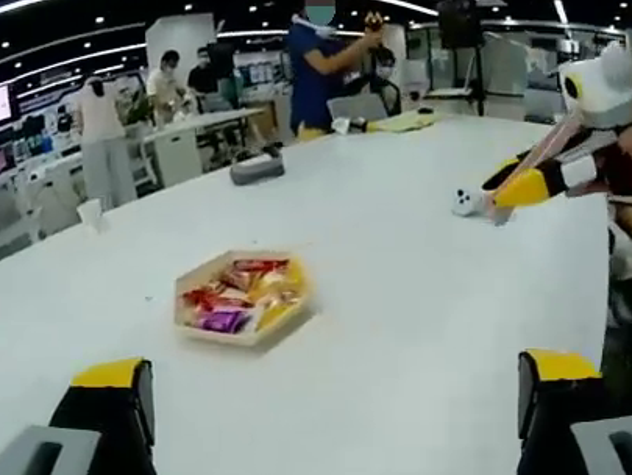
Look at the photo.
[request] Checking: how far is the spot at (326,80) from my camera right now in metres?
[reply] 1.56 m.
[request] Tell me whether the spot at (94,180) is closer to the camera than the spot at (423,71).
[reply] Yes.
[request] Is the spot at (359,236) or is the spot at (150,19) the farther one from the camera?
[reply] The spot at (150,19), it's more distant.
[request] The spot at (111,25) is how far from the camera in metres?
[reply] Roughly 3.87 m from the viewpoint.
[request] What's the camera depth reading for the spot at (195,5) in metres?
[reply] 4.41 m or so.
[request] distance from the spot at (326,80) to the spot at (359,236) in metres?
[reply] 1.25 m
